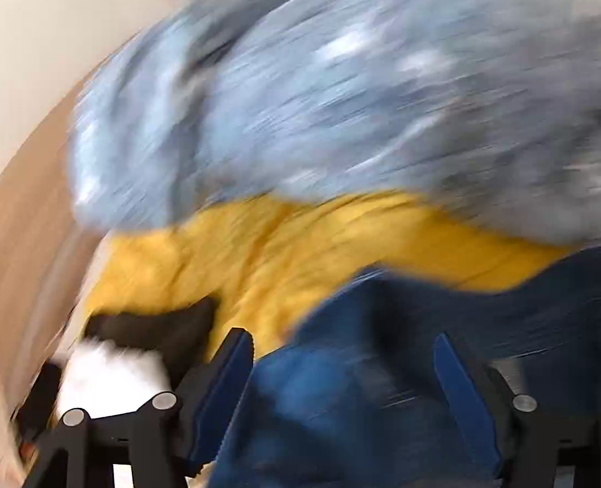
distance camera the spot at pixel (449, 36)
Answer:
About 5.8 inches
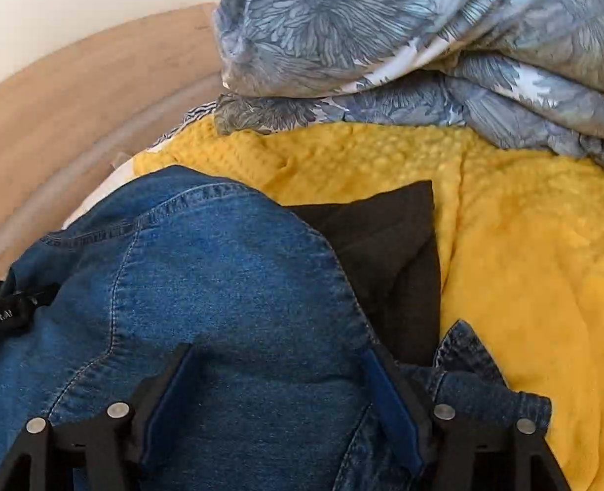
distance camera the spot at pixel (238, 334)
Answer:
About 4.1 inches
